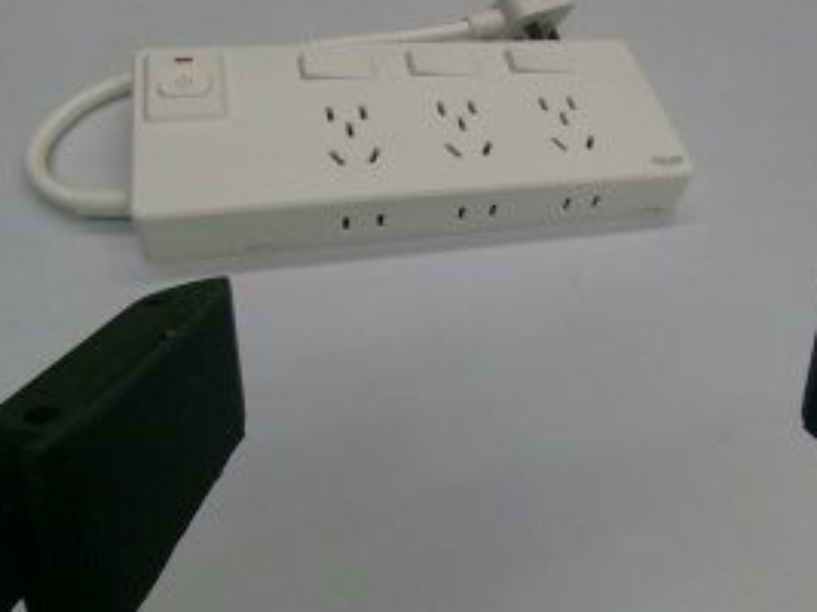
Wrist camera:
What's the real length of the white power strip, longest dimension?
a: 251mm
b: 884mm
c: 471mm
d: 134mm
=> a: 251mm
Distance of the plug from the lens?
a: 172mm
b: 300mm
=> b: 300mm
Depth of the white power strip from the viewer?
a: 251mm
b: 157mm
c: 98mm
d: 61mm
=> a: 251mm
